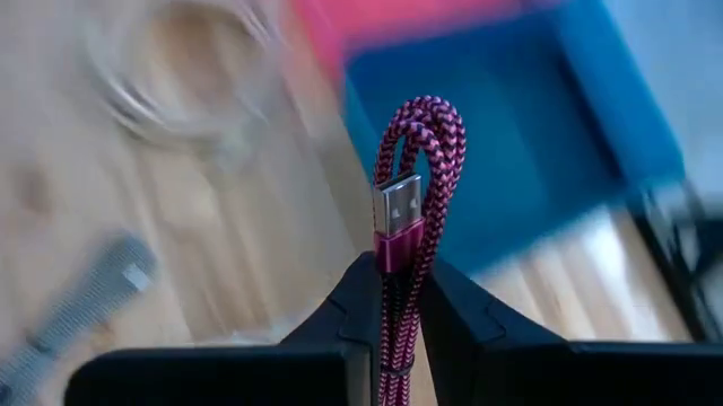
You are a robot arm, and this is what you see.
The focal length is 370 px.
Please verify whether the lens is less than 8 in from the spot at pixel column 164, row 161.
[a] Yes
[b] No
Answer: b
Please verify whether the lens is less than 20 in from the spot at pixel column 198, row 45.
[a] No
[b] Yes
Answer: b
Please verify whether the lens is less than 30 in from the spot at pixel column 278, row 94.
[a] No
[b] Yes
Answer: b
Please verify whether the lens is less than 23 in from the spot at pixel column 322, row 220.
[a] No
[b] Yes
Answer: b
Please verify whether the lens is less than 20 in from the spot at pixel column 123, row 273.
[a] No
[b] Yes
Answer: b
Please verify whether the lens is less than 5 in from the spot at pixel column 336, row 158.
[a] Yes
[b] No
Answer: b
